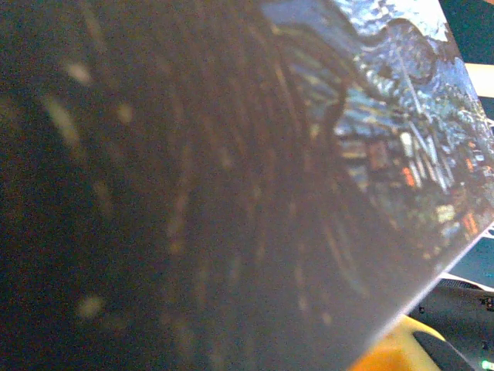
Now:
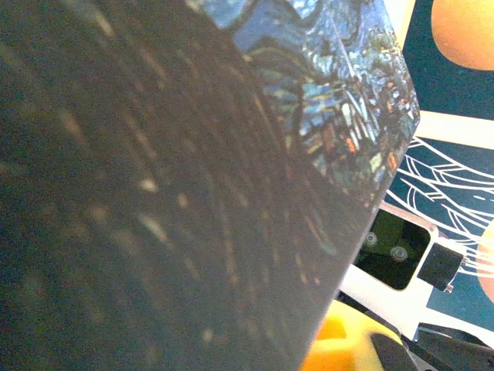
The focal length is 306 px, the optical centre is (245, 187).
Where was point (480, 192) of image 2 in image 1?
out of view
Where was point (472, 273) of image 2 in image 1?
out of view
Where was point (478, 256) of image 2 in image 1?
out of view
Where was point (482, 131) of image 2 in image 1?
out of view
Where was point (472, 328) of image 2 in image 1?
out of view
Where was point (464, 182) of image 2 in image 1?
out of view
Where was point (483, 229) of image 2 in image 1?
out of view
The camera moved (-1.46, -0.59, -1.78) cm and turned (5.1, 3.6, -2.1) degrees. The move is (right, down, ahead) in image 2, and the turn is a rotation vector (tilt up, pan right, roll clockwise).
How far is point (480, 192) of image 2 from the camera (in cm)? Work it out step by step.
In image 1: out of view, so can't triangulate
Estimated depth ≈ 48.8 cm
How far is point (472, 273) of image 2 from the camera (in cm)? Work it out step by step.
In image 1: out of view, so can't triangulate
Estimated depth ≈ 52.3 cm
